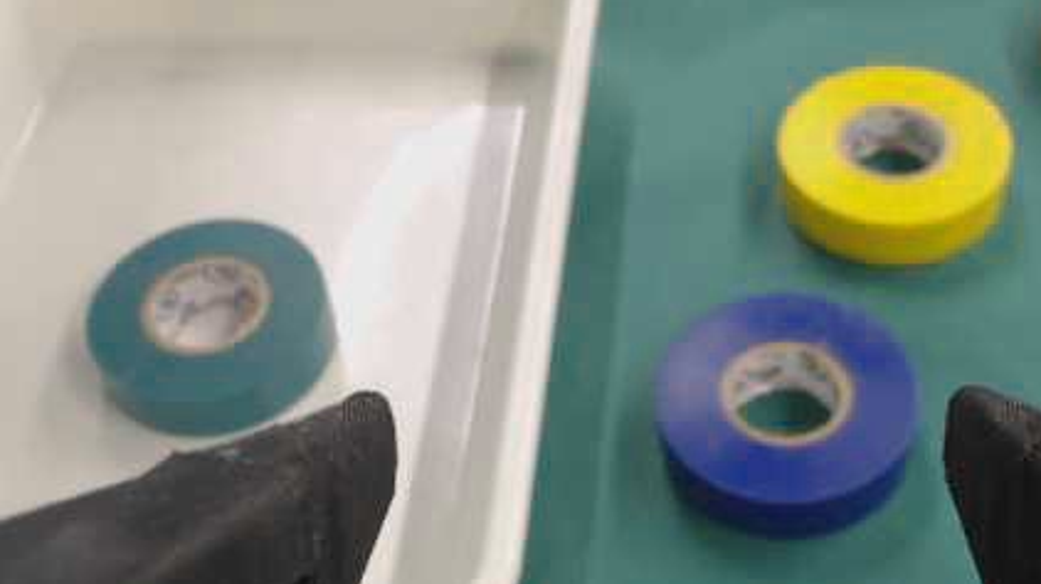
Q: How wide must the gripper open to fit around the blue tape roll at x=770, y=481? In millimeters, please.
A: It's about 72 mm across.
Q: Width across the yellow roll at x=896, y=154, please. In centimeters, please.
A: About 7.2 cm.
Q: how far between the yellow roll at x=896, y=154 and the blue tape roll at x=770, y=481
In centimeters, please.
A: That's roughly 15.3 cm.
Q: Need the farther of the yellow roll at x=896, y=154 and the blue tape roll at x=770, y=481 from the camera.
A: The yellow roll, I'd say.
